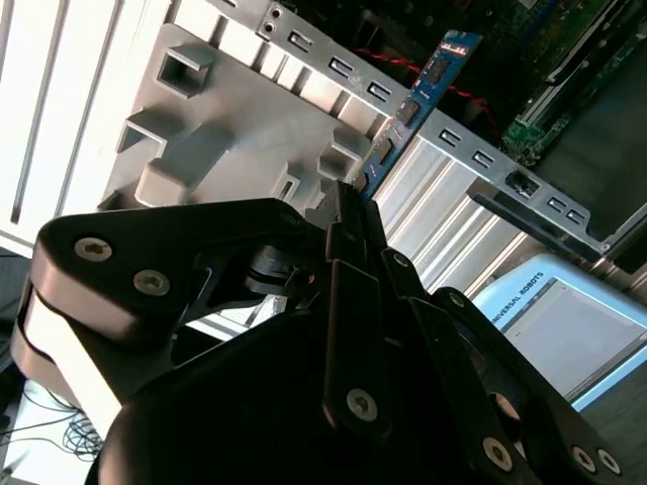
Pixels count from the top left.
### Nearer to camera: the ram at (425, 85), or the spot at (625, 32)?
Should be the ram at (425, 85).

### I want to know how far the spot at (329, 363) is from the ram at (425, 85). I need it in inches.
4.7 inches or so.

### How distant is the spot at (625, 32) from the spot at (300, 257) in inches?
Around 14.3 inches, point to point.

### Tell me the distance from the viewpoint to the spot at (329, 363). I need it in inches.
It's roughly 2.8 inches from the lens.

